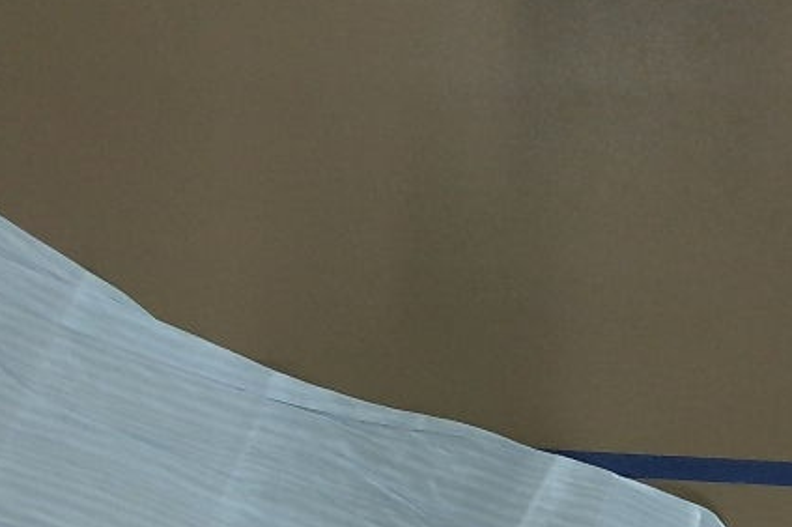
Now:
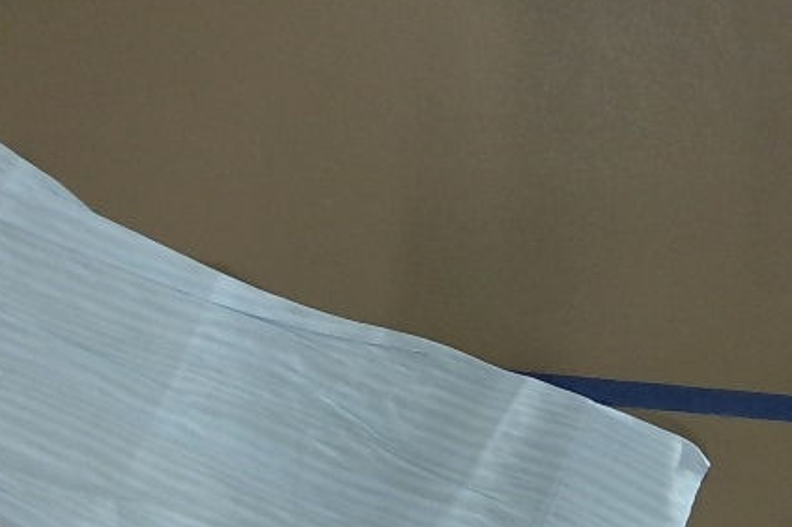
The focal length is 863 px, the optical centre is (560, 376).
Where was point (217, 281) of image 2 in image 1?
[270, 377]
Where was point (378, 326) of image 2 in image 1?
[418, 413]
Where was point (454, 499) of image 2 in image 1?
out of view
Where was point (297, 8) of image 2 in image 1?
[333, 126]
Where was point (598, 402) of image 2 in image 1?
[623, 476]
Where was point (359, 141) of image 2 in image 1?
[394, 244]
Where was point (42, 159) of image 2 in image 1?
[105, 272]
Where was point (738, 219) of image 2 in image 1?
[742, 303]
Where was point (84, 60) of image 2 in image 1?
[141, 180]
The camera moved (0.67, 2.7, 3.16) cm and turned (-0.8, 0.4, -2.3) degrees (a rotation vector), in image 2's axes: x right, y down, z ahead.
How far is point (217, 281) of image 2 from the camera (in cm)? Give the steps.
Same point in image 1: (270, 377)
Lens distortion: small
Without the rotation = (270, 377) rotated by (0.8, -0.4, 2.3) degrees = (264, 353)
Parallax in y = 353 − 281 = 72 px
Pixels from centre = 353 − 376 = -23 px
Depth = (focal length × move down − pixels from centre × move ahead) ÷ parallax = (863 × 2.7 − (-23) × 3.16) ÷ 72 = (2330.1 − (-72.68)) ÷ 72 = 2402.78 ÷ 72 = 33.4 cm
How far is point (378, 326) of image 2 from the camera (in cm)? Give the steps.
Same point in image 1: (418, 413)
Lens distortion: small
Without the rotation = (418, 413) rotated by (0.8, -0.4, 2.3) degrees = (411, 395)
Parallax in y = 395 − 326 = 69 px
Pixels from centre = 395 − 376 = 19 px
Depth = (focal length × move down − pixels from centre × move ahead) ÷ parallax = (863 × 2.7 − 19 × 3.16) ÷ 69 = (2330.1 − 60.04) ÷ 69 = 2270.06 ÷ 69 = 32.9 cm
